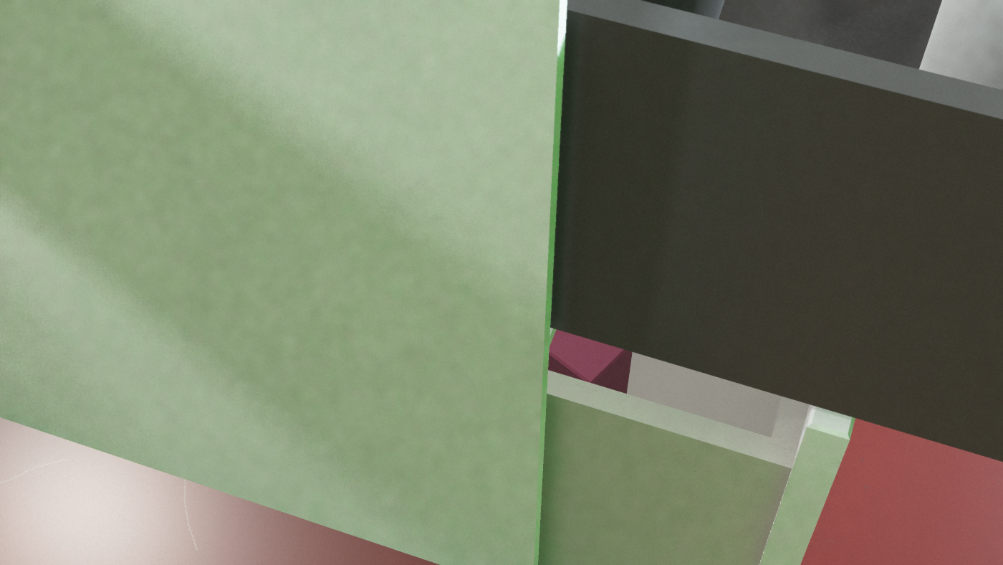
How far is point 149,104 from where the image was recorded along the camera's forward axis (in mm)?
375

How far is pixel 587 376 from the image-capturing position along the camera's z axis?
537 millimetres

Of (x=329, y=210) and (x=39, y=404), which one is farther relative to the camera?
(x=39, y=404)

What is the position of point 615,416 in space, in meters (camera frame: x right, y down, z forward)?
(0.034, 0.040, 0.437)

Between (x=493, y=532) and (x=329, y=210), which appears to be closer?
(x=329, y=210)

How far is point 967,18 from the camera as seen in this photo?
371 mm

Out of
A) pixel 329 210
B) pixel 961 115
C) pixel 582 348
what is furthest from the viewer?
pixel 582 348

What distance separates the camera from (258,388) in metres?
0.481

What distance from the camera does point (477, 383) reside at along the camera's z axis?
16.90 inches

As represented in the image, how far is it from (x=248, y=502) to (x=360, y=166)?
234 mm

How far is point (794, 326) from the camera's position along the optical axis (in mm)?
371

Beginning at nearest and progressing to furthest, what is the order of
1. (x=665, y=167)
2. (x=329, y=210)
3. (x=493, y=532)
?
(x=665, y=167) → (x=329, y=210) → (x=493, y=532)

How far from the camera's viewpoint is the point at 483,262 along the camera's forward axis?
0.379 meters

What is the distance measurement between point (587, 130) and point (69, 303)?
0.218m

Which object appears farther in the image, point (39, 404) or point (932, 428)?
point (39, 404)

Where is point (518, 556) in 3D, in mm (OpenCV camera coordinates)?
(6, 96, 515)

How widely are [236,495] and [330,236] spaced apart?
0.198m

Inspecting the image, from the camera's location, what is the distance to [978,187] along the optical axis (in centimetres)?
31.1

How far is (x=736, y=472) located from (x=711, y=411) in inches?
5.36

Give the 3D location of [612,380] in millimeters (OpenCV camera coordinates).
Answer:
(42, 37, 552)

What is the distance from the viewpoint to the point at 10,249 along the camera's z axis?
0.464m

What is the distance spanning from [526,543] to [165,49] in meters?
0.228

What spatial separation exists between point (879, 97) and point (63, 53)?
0.202m
